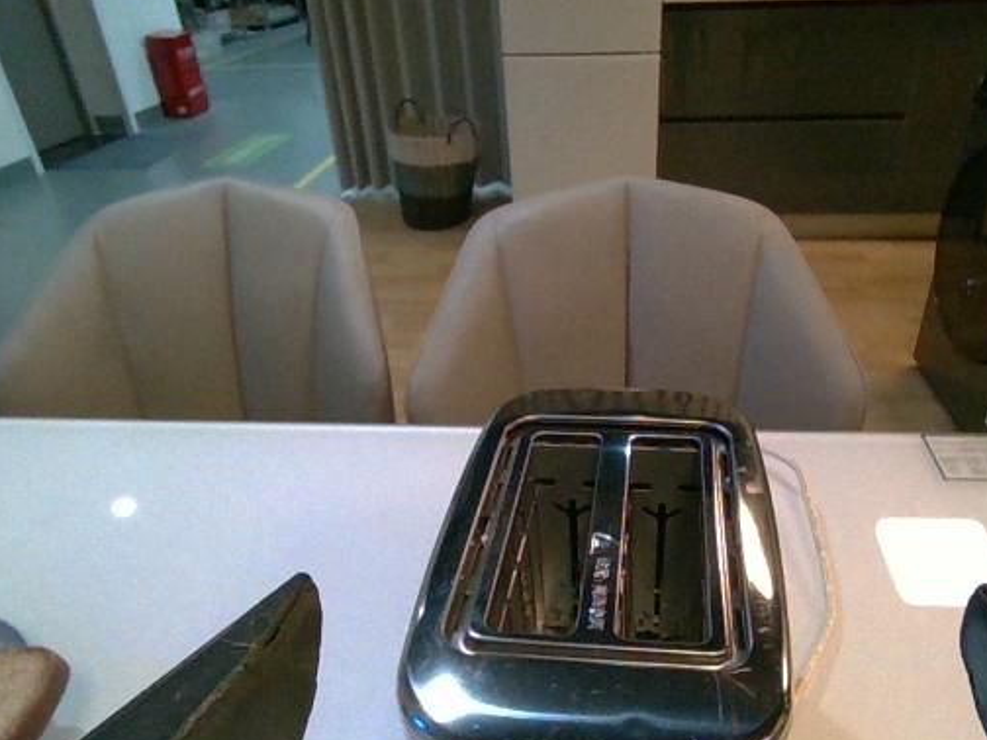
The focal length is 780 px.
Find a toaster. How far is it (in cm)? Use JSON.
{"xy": [596, 697], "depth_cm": 28.5}
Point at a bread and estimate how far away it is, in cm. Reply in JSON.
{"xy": [2, 692], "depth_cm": 41.5}
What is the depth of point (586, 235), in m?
0.903
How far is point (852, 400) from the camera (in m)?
0.831
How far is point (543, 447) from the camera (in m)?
0.432
